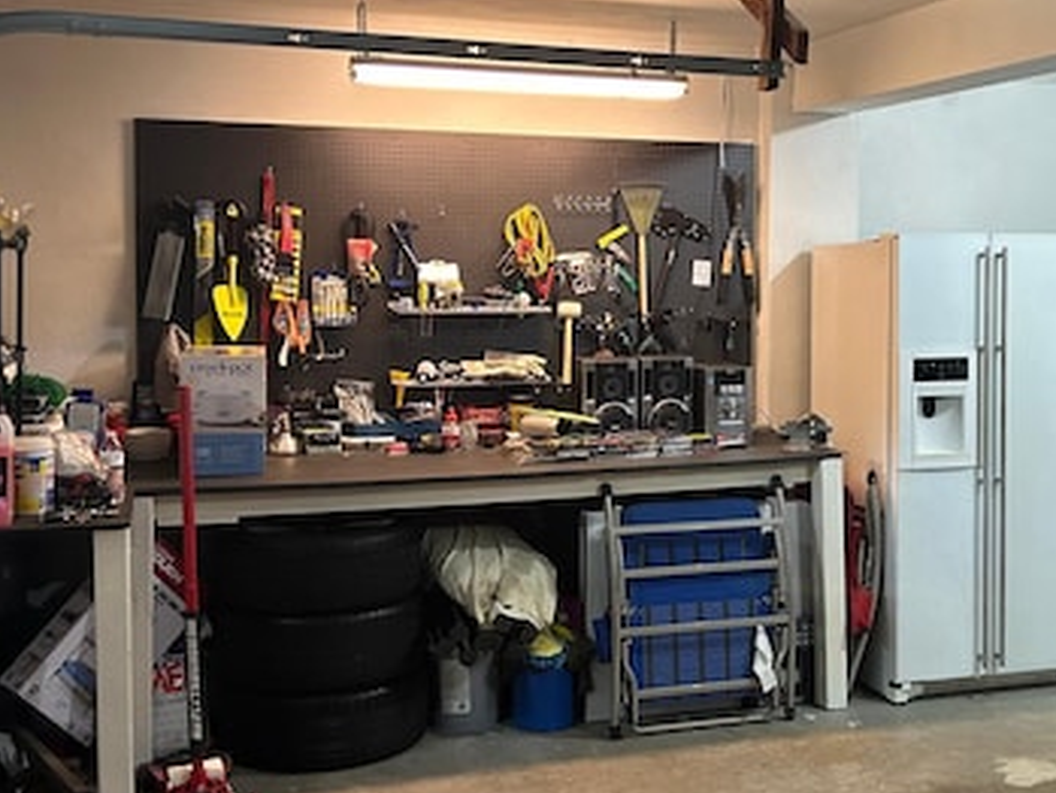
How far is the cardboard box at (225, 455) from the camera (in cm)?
441.8
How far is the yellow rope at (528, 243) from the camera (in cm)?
545.7
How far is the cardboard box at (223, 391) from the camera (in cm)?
445.7
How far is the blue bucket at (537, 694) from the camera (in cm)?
487.9
